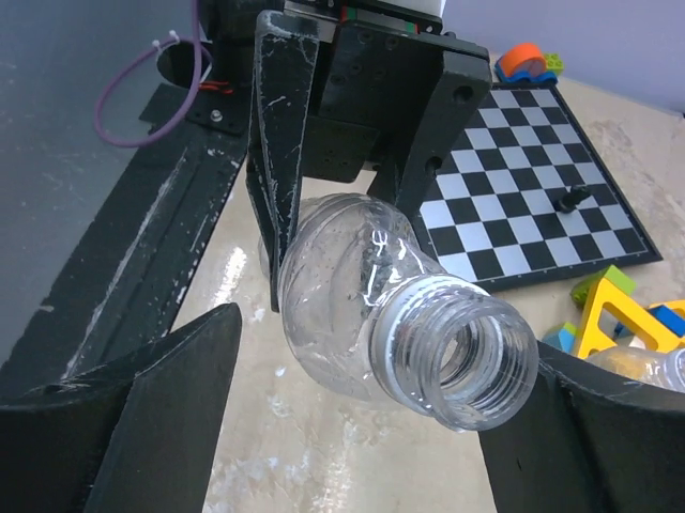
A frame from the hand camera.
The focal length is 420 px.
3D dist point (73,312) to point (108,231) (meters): 0.087
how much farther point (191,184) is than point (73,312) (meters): 0.087
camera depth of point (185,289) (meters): 0.408
